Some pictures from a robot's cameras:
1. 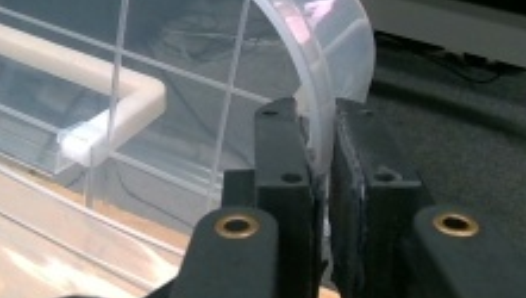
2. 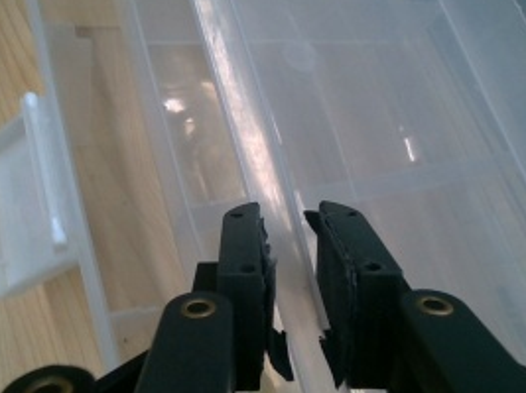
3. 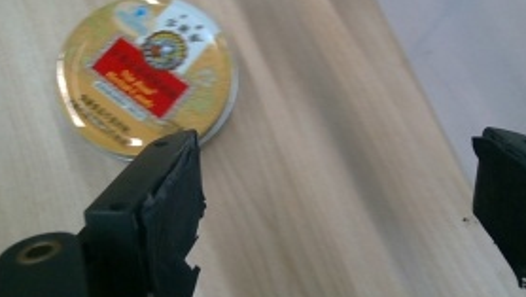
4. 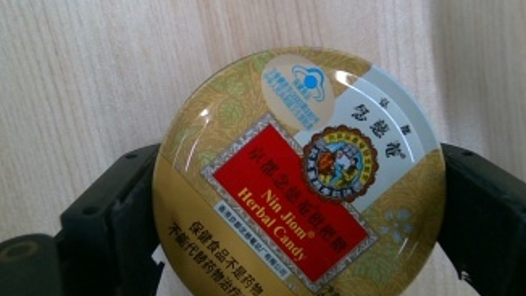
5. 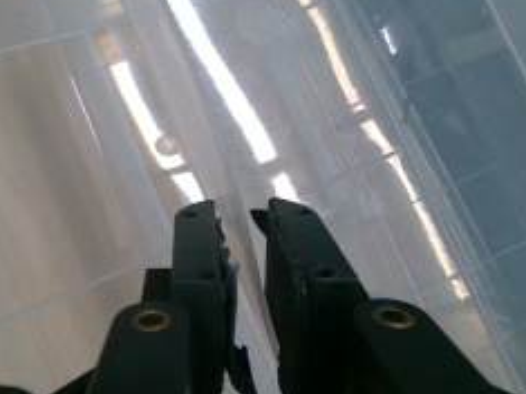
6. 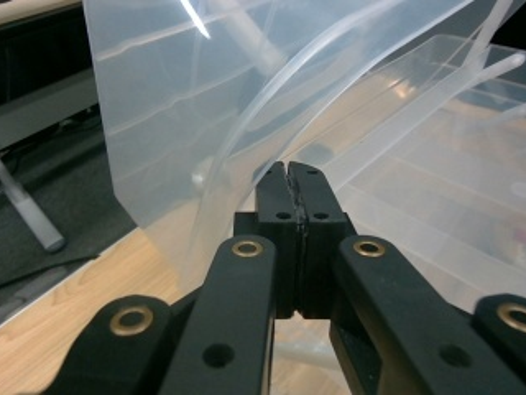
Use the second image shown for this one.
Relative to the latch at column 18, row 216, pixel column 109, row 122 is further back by 0.10 metres.
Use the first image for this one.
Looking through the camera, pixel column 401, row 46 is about 1.98 metres away.
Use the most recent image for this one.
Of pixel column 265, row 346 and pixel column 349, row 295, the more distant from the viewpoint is pixel column 349, row 295.
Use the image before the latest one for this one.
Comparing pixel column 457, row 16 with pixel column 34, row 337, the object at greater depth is pixel column 457, row 16.
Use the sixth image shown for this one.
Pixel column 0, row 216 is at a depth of 1.45 metres.
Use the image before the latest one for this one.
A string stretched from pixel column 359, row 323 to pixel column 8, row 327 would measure 0.22 metres.
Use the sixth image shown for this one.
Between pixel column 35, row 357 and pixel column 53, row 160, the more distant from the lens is pixel column 53, row 160.
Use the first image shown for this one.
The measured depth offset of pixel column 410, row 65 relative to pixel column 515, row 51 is 0.44 metres.
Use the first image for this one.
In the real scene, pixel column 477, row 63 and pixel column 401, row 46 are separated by 0.29 metres, point to point.
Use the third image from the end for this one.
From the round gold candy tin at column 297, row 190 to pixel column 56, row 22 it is 0.08 metres.
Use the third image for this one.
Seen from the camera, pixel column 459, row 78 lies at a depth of 0.20 metres.
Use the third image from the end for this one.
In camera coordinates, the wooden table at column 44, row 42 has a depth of 0.10 metres.
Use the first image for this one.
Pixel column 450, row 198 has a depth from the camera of 1.40 metres.
